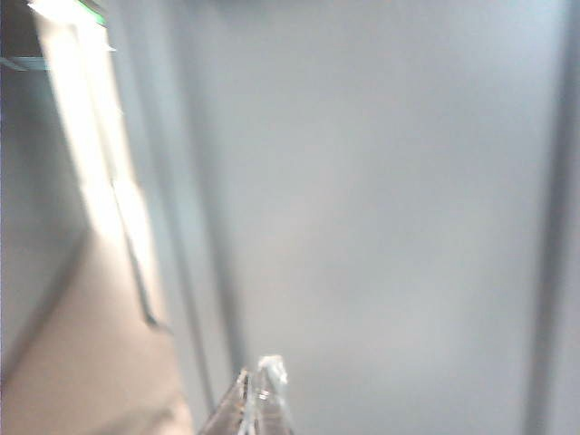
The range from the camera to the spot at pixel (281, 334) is 30.2 cm.
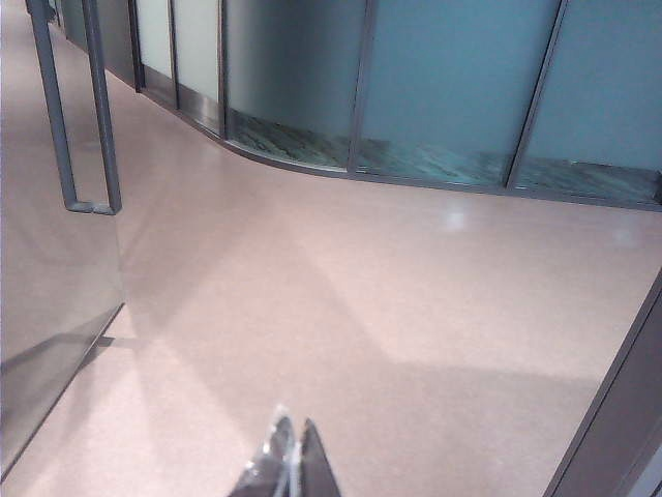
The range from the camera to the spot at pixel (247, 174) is 248.5 cm.
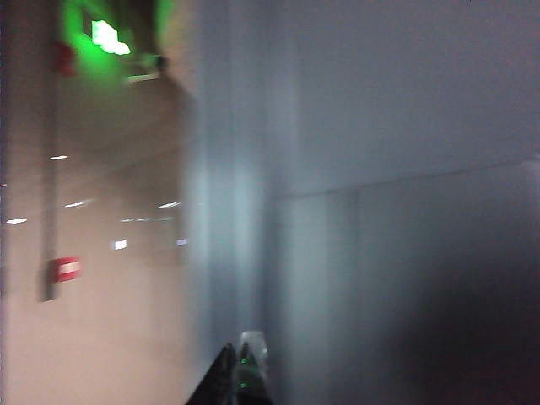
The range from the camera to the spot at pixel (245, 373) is 8.1 cm.
